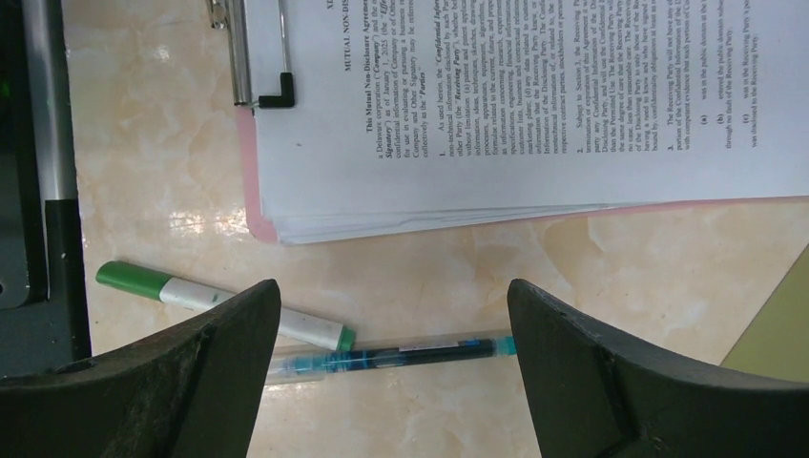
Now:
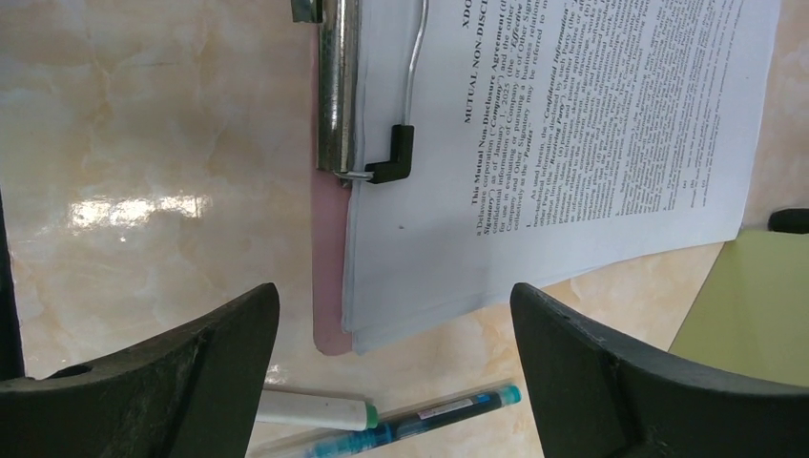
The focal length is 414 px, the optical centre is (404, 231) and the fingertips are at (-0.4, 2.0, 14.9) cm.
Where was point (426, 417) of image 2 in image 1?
[405, 350]
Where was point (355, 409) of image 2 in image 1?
[330, 328]
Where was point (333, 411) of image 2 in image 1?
[308, 325]
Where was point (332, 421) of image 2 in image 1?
[306, 333]
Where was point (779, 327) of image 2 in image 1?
out of view
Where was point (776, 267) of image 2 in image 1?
out of view
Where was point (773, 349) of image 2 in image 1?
out of view
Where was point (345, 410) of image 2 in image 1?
[320, 327]
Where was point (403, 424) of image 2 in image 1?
[381, 353]
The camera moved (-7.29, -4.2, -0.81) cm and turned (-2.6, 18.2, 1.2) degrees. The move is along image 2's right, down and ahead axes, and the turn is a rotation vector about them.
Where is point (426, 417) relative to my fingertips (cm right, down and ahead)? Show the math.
Same point in image 1: (405, 350)
Lens distortion: small
Corrected for the turn = (405, 350) rotated by (2.6, -18.2, -1.2) degrees = (272, 337)
Shift in x = 272 - 426 = -154 px
Pixels from centre = 272 - 404 = -132 px
Depth = (focal length * move right - pixels from centre * move ahead) / shift = (414 * (-7.29) - (-132) * (-0.81)) / (-154) = (-3018.06 - 106.92) / (-154) = -3124.98 / (-154) = 20.3 cm
Right of the camera = (x - centre x) * depth / focal length = (426 - 404) * 20.3 / 414 = 1.1 cm
Down from the camera = (y - centre y) * depth / focal length = (417 - 231) * 20.3 / 414 = 9.1 cm
Offset = (right, down, depth) - fingertips = (1.1, 9.1, 20.3) - (-0.4, 2.0, 14.9) = (1.5, 7.1, 5.4) cm
Between the fingers? no
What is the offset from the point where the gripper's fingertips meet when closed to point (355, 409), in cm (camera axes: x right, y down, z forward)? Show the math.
Same point in image 1: (330, 328)
Lens distortion: small
Corrected for the turn = (330, 328) rotated by (2.6, -18.2, -1.2) degrees = (185, 321)
Shift in x = 185 - 355 = -170 px
Pixels from centre = 185 - 404 = -219 px
Depth = (focal length * move right - pixels from centre * move ahead) / shift = (414 * (-7.29) - (-219) * (-0.81)) / (-170) = (-3018.06 - 177.39) / (-170) = -3195.45 / (-170) = 18.8 cm
Right of the camera = (x - centre x) * depth / focal length = (355 - 404) * 18.8 / 414 = -2.2 cm
Down from the camera = (y - centre y) * depth / focal length = (409 - 231) * 18.8 / 414 = 8.1 cm
Offset = (right, down, depth) - fingertips = (-2.2, 8.1, 18.8) - (-0.4, 2.0, 14.9) = (-1.8, 6.1, 3.9) cm
Between the fingers? no
